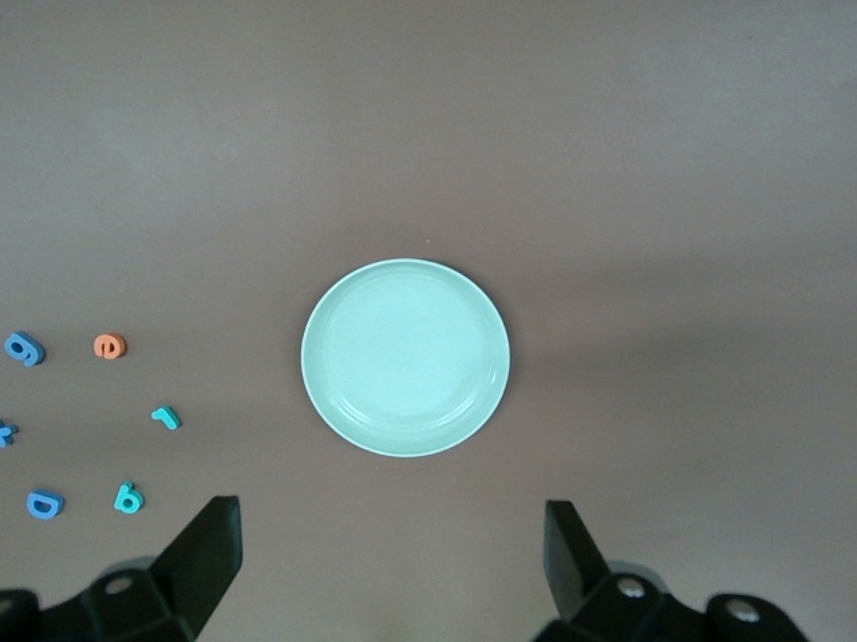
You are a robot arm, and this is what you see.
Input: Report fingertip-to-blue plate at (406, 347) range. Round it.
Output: 35 cm.
